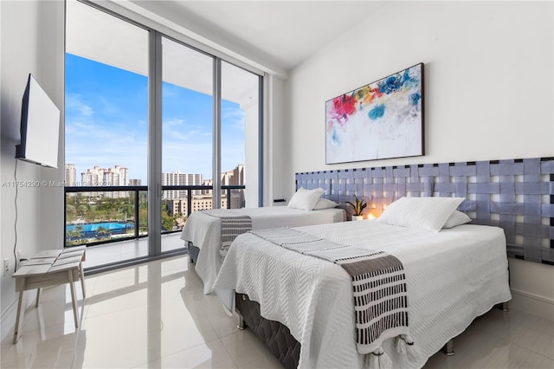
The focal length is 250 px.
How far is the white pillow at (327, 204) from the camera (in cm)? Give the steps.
Edges: (313, 208), (338, 205)
Physical size ≈ 34.6 cm
Size in the image = √((338 - 313)² + (208 - 205)²) = 25 px
Distance from the camera = focal length · physical size / size in the image = 250 · 34.6 / 25 = 346.0 cm
